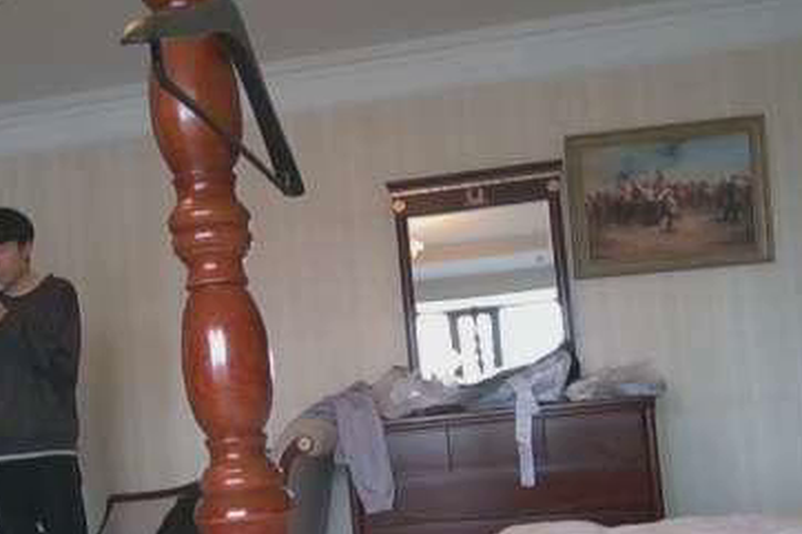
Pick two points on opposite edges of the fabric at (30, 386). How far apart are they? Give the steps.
Physical size ≈ 57.8 cm
Edge pixels: (26, 292), (34, 454)
Apparent size = √((34 - 26)² + (454 - 292)²) = 162 px
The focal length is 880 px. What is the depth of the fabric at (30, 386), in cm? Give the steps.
Depth = focal length × physical size / apparent size = 880 × 57.8 / 162 = 314.0 cm
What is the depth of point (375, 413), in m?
3.351
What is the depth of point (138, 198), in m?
4.039
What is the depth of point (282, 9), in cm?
338.7
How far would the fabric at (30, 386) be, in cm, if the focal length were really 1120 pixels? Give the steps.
Depth = focal length × physical size / apparent size = 1120 × 57.8 / 162 = 399.6 cm
